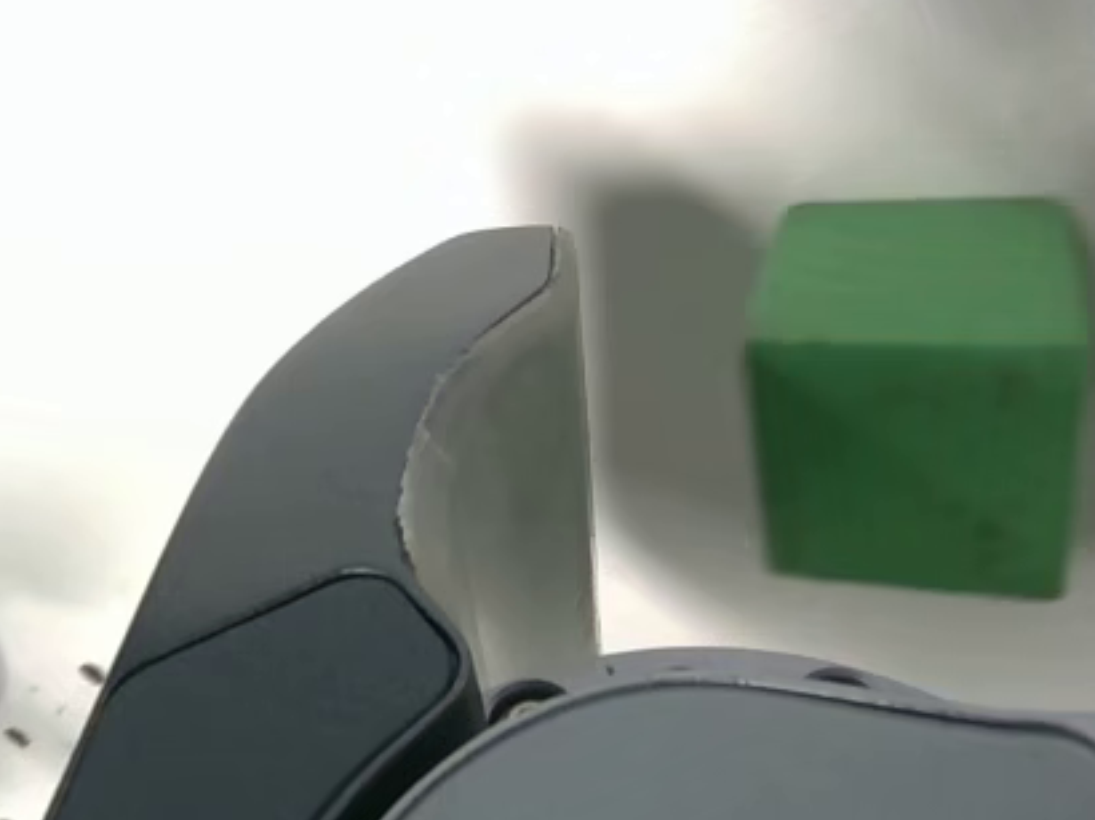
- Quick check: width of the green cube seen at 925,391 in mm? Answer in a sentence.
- From the image, the width of the green cube seen at 925,391 is estimated at 40 millimeters.
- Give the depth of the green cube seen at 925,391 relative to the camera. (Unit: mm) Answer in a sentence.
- The distance between the lens and the green cube seen at 925,391 is 129 millimeters.
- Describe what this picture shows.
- A grey robot gripper's finger is seen close up beside a green block over a pale surface.
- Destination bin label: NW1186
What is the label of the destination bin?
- The destination bin's label is NW1186.
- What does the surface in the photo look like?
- It is a plain, pale surface that looks white and brightly lit.
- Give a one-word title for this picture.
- Gripper
